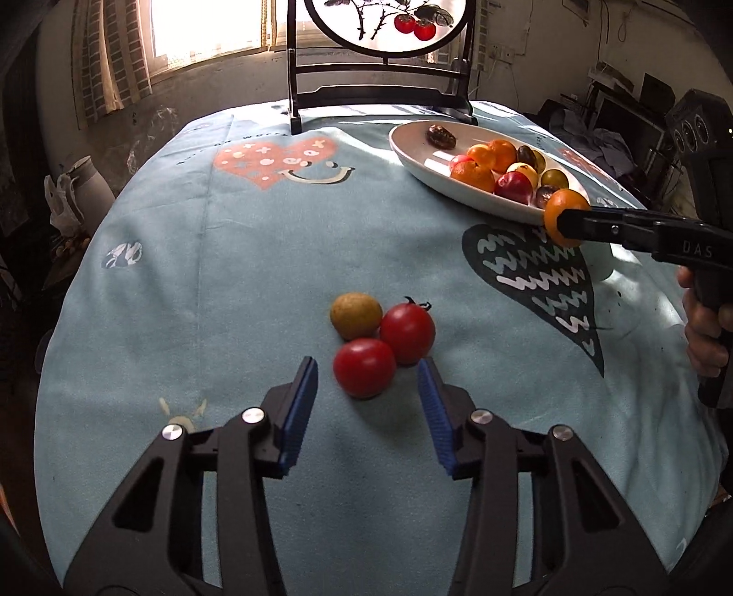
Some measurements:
<question>How much is the width of the red tomato at <365, 365>? (in cm) No need to be exact.</question>
<answer>3 centimeters</answer>
<question>What's the 3D distance the white oval plate at <429, 170> to the red tomato at <365, 365>?
[A] 18 centimeters
[B] 75 centimeters
[C] 9 centimeters
[D] 37 centimeters</question>
<answer>[A] 18 centimeters</answer>
